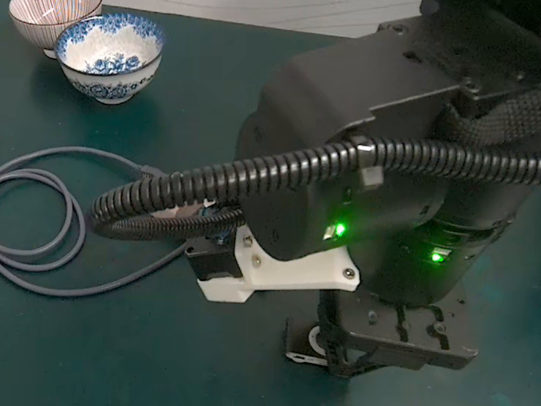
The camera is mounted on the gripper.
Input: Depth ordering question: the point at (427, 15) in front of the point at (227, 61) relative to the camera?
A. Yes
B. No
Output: A.
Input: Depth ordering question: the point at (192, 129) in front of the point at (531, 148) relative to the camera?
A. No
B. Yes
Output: A.
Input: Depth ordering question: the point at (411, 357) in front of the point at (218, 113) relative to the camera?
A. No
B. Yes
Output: B.
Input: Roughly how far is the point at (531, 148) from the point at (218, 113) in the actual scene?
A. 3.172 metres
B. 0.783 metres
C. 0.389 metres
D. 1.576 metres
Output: C.
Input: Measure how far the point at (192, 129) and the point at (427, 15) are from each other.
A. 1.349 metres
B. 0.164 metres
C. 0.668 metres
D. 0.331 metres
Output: D.
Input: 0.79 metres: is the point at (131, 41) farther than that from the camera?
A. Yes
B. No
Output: B.
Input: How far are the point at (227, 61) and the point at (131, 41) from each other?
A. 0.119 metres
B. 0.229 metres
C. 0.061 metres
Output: A.
